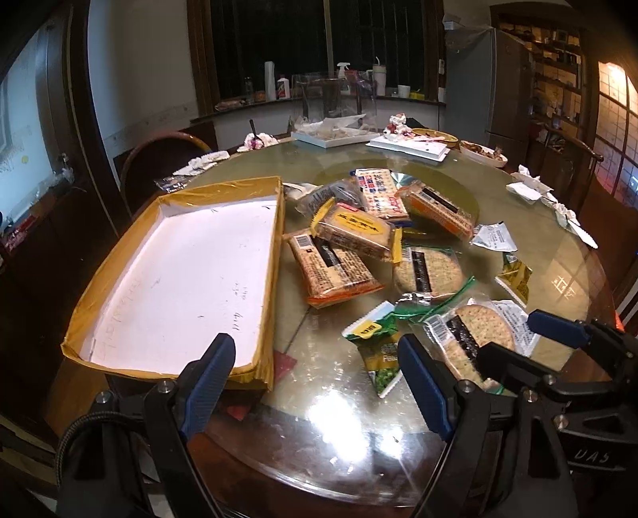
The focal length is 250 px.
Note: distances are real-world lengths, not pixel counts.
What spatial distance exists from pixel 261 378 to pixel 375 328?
0.272 ft

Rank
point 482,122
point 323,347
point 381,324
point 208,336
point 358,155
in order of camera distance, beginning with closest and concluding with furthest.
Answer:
point 381,324 → point 208,336 → point 323,347 → point 358,155 → point 482,122

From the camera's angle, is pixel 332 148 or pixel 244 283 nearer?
pixel 244 283

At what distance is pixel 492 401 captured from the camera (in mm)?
61

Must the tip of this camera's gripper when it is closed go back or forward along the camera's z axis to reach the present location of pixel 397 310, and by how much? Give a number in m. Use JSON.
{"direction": "forward", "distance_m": 0.071}

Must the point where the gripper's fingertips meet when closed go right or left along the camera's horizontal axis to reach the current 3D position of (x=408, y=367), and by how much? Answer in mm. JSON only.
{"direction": "right", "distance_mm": 42}

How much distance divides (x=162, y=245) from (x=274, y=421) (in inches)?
11.24

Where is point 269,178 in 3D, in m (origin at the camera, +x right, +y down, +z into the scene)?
(-0.073, -0.141, 0.358)

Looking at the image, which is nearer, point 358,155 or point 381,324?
point 381,324

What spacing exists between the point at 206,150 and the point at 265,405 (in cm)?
161.9

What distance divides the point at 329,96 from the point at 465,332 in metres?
0.709

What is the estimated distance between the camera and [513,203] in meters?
0.437

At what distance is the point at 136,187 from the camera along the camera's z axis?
1332 millimetres

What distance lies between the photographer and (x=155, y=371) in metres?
0.168

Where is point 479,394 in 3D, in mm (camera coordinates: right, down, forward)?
(56, 43, 63)

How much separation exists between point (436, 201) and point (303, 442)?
0.323 m

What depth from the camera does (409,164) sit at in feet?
1.746

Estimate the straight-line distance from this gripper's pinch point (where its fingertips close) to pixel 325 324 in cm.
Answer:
12.0

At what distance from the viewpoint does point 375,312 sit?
0.179 metres

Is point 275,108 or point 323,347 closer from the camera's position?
point 323,347

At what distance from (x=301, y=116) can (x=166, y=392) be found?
0.790 meters

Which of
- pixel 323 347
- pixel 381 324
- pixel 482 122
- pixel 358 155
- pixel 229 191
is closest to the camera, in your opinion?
pixel 381 324

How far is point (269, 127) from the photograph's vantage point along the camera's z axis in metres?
1.441

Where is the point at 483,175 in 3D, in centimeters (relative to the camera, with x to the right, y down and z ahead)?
(47.8, -27.0, 55.0)

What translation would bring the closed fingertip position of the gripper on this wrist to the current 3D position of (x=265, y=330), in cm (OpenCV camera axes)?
(-3.4, 0.6, 3.0)

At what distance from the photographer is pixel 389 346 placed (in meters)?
0.158

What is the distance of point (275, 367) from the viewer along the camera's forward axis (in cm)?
21.3
